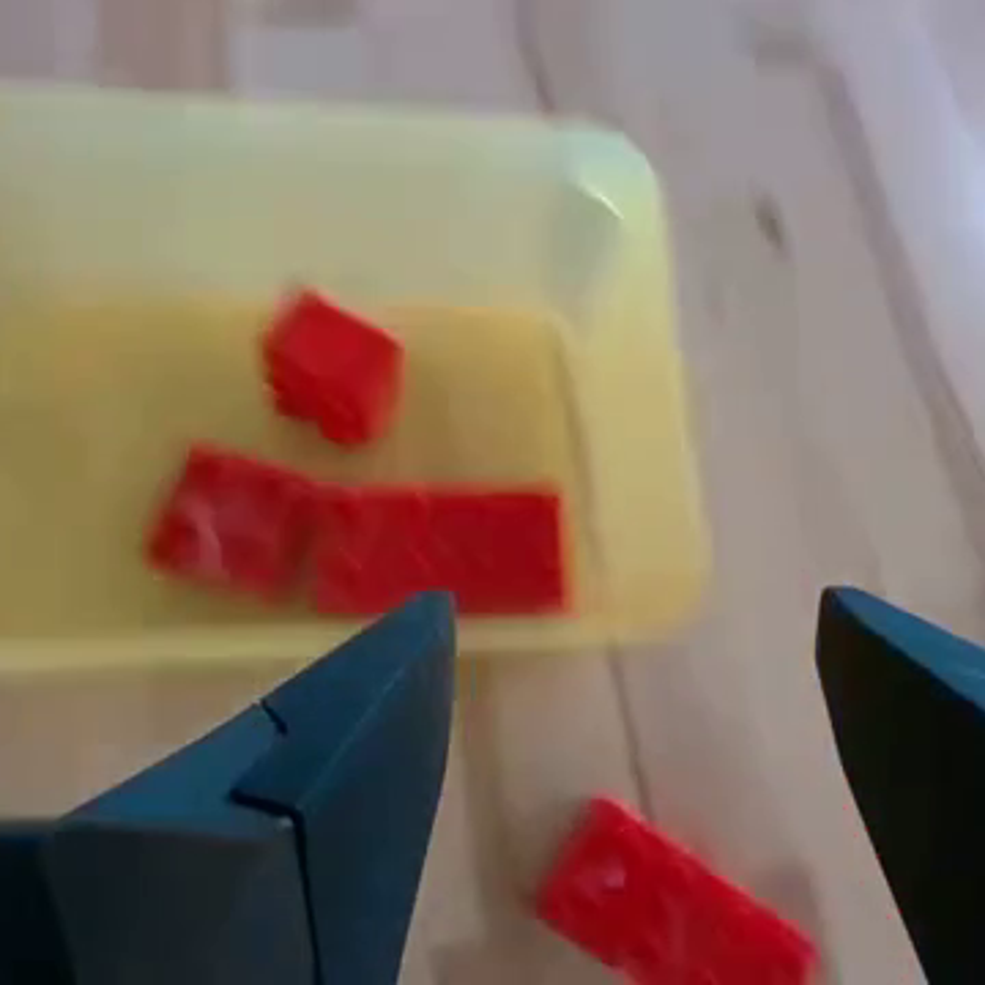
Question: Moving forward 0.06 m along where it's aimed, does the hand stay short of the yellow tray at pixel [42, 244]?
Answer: Yes

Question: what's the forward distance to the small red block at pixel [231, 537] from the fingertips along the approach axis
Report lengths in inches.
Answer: 4.0 in

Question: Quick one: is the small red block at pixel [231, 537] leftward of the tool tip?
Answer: Yes

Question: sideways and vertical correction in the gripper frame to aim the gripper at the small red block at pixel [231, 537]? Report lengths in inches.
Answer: Left by 3.7 in, down by 1.2 in

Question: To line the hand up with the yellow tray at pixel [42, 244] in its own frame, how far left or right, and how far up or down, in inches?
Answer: Left by 5.9 in, up by 1.3 in

